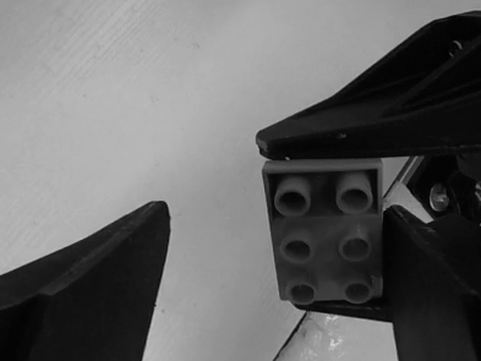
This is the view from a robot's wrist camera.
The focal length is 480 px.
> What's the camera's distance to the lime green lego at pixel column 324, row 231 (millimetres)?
133 millimetres
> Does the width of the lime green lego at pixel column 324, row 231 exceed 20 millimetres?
yes
